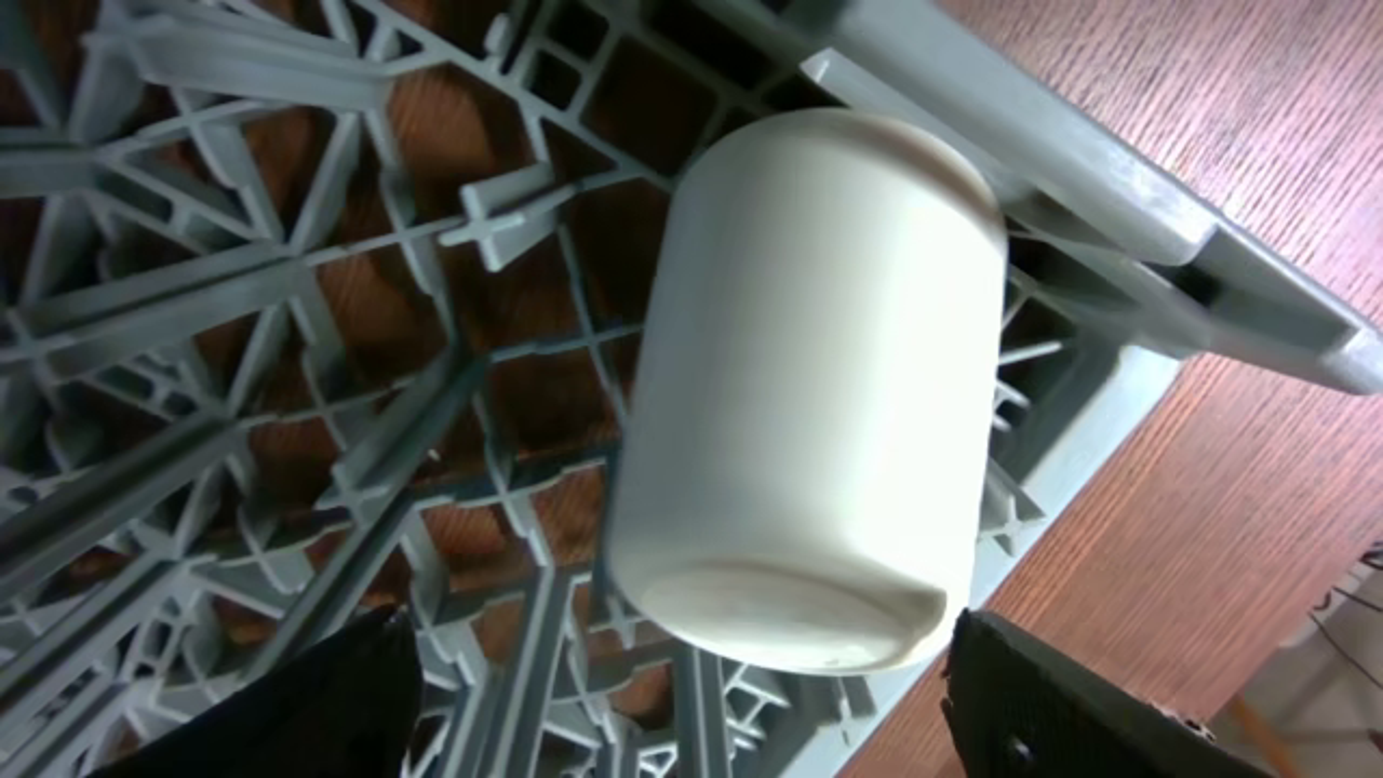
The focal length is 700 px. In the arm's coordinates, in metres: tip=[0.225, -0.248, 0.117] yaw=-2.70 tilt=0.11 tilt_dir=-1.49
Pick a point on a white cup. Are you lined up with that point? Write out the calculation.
White cup: at (794, 517)
Going straight down, the gripper lands at: (671, 382)
Error right in the picture: about 0.017 m
Error up in the picture: about 0.014 m (as if seen from straight overhead; perspective puts the point's pixel below the landing spot)
Picture right, in the arm's axes = (cos(yaw), sin(yaw)) = (cos(-2.70), sin(-2.70)) = (-0.904, -0.427)
Picture up, in the arm's axes = (-sin(yaw), cos(yaw)) = (0.427, -0.904)
Move = error right * picture right + error up * picture up = 0.017 * (-0.904, -0.427) + 0.014 * (0.427, -0.904) = (-0.009, -0.020) m
New position = tip + move = (0.225, -0.248) + (-0.009, -0.020) = (0.216, -0.268) m
Distance to move = sqrt((-0.009)^2 + (-0.020)^2) = 0.022 m
Lined up (within 0.02 m)? 0.022 >= 0.02, so no
